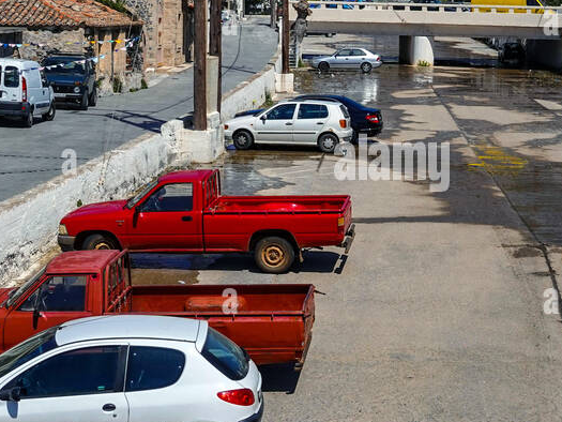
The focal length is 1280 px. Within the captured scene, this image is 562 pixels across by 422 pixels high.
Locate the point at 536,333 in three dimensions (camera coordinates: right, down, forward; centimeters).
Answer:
(332, 159, 1641)

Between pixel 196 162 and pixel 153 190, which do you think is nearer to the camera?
pixel 153 190

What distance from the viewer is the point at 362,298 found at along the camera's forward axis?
1820 centimetres

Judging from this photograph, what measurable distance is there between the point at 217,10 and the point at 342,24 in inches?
1510

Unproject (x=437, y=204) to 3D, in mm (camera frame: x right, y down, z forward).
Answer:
(3284, -147, 26738)

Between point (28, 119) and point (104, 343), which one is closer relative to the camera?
point (104, 343)

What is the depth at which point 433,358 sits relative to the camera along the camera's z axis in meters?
15.2

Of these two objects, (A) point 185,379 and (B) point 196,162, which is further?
(B) point 196,162

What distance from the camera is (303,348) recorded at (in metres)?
13.6

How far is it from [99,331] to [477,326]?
6.74m

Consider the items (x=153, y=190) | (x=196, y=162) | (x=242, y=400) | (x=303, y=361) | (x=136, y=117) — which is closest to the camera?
(x=242, y=400)

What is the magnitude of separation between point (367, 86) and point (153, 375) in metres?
50.8

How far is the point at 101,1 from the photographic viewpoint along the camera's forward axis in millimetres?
57255

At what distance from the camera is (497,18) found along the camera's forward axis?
74.2m

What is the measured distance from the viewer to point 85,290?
14014mm

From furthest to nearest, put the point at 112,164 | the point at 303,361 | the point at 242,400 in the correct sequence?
1. the point at 112,164
2. the point at 303,361
3. the point at 242,400

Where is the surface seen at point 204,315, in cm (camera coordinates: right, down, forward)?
(-79, 109, 1349)

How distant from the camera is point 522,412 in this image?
13226 millimetres

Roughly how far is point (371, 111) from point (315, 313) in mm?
23263

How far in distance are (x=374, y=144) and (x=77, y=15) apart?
15.0 metres

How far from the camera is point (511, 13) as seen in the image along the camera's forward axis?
7432 cm

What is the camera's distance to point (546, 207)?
26.6m

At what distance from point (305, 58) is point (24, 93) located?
4113 centimetres
